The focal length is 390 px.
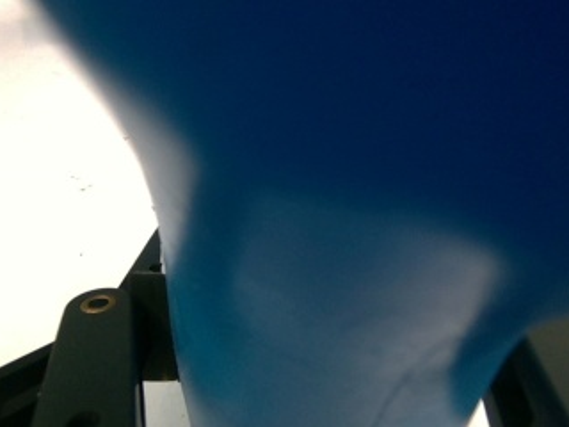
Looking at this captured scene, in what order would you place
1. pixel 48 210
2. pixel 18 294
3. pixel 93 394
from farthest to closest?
1. pixel 48 210
2. pixel 18 294
3. pixel 93 394

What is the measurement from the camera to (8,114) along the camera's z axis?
264 millimetres

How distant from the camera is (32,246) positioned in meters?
0.18

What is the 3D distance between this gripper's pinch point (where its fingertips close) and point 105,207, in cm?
13.5

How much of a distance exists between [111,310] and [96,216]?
5.81 inches

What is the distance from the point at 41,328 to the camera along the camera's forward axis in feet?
0.50

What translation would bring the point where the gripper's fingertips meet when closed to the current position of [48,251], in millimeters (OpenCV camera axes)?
(-116, 10, 68)

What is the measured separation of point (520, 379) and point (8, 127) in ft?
1.02

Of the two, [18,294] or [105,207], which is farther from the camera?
[105,207]

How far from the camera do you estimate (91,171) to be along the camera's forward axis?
22.4 centimetres

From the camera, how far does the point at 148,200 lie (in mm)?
209

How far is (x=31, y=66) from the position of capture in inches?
12.53

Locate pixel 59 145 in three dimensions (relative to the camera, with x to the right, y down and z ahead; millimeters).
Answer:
(-147, -45, 242)

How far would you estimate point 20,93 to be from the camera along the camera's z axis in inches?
11.24

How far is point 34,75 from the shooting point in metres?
0.31

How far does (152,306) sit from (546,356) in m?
0.07

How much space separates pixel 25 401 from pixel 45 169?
19.9 centimetres

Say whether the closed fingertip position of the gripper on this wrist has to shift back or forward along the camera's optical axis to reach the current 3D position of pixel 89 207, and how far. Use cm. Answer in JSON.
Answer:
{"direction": "forward", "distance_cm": 9.1}

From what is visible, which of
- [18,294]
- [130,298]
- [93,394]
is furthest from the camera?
[18,294]

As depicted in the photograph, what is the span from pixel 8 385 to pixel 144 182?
6.64 inches

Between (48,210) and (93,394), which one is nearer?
(93,394)

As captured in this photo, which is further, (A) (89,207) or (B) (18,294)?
(A) (89,207)

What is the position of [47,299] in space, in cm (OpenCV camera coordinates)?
(-10.5, 3.8, 16.2)

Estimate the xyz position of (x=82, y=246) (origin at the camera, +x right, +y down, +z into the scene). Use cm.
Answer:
(-10.0, 1.6, 18.4)

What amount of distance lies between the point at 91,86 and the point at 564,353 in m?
0.33

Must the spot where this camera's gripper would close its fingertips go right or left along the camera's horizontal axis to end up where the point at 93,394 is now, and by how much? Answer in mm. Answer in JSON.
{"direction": "left", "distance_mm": 27}

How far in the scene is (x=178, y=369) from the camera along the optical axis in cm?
8.0
